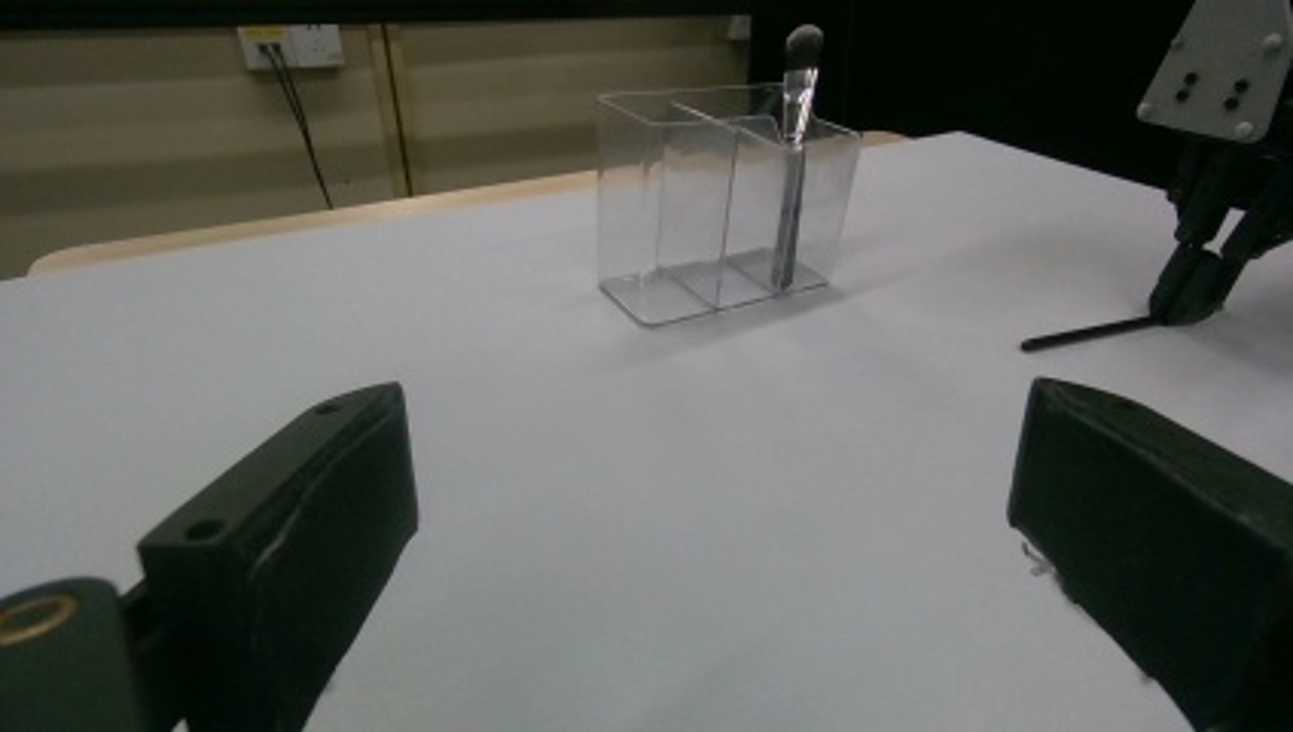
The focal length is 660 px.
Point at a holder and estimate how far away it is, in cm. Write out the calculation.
Pixel: (705, 251)
Edges: (599, 205), (846, 205)
Size in pixels = 846 - 599 = 247 px
Actual size ~ 13.2 cm
Depth = focal length * actual size / size in pixels = 660 * 13.2 / 247 = 35.3 cm
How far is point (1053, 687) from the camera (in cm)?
18.2
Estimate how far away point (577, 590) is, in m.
0.203
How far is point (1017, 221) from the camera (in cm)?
48.8
